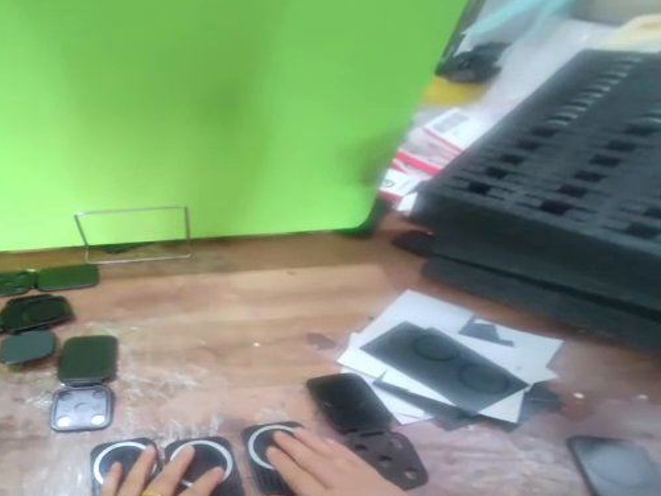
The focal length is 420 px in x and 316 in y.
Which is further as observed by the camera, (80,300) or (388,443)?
(80,300)

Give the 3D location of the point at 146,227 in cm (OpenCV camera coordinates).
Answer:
(-24.5, -4.7, 56.5)

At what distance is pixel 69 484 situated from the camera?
254 mm

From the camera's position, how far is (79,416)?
1.026 feet

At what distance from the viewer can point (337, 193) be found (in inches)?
25.02

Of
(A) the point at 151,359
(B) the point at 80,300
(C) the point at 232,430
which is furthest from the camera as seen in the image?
(B) the point at 80,300

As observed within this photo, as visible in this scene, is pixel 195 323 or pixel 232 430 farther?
pixel 195 323

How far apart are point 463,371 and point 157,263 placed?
0.40m

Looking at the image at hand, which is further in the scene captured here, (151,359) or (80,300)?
(80,300)

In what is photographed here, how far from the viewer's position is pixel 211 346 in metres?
0.43

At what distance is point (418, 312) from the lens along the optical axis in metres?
0.55

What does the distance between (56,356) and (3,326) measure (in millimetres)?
92

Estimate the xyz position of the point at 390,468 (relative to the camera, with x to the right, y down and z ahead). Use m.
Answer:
(0.059, 0.243, 0.340)

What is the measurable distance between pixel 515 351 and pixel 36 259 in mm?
600

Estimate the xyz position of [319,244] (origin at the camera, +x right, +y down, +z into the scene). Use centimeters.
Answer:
(-1.8, -0.7, 66.1)

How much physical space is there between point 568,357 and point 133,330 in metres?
0.47

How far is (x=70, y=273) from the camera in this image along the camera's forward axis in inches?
19.79

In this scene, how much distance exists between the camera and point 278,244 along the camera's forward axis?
64.3cm

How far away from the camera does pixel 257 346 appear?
447 millimetres

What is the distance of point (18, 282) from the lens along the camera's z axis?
1.532 ft

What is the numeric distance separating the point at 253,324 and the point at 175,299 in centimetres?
10.7

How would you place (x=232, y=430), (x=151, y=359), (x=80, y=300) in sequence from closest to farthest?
(x=232, y=430) → (x=151, y=359) → (x=80, y=300)

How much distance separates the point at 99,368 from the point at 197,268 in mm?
234
